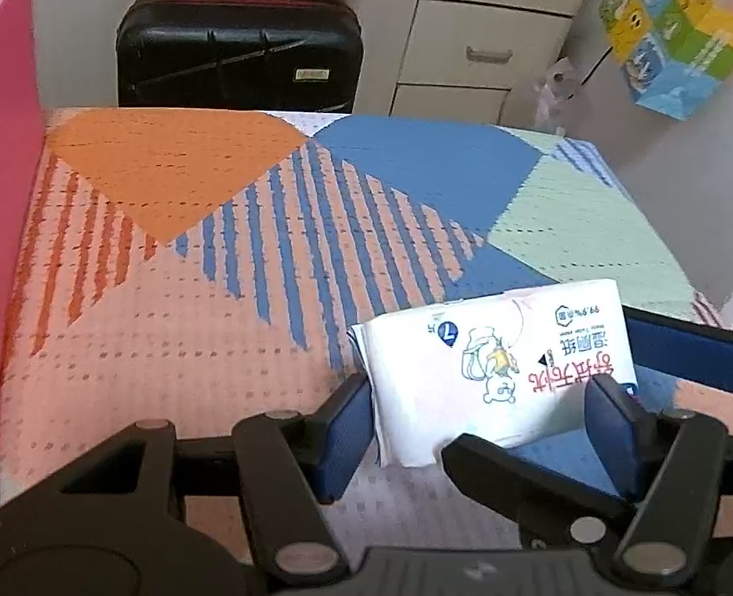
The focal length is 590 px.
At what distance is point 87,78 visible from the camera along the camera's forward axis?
90.2cm

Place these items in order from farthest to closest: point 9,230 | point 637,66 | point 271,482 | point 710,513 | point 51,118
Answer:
point 637,66 → point 51,118 → point 9,230 → point 271,482 → point 710,513

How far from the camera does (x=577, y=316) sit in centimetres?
15.9

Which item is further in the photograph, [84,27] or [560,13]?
[560,13]

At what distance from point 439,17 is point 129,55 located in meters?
0.57

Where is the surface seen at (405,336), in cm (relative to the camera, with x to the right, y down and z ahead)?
(1.0, 1.0, 15.2)

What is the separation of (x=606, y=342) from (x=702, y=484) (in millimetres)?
91

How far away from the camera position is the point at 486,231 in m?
0.31

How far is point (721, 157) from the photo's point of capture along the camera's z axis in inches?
28.68

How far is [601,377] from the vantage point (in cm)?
13.8

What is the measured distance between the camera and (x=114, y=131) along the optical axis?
1.023ft

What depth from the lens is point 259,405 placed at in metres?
0.22

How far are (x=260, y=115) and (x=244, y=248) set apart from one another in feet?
0.37

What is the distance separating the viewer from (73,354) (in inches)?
8.61

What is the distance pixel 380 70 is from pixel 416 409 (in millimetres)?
1011

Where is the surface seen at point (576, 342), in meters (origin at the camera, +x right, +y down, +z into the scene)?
(0.058, 0.013, 0.157)

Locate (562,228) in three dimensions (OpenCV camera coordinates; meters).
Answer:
(0.113, -0.040, 0.329)

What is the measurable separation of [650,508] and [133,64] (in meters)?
0.80

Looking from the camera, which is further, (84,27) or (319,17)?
(84,27)

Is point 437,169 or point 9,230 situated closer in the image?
point 9,230

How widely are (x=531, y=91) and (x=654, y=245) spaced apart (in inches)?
34.29

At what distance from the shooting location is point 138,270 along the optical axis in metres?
0.25

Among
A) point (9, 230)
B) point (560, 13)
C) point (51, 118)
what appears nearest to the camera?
point (9, 230)
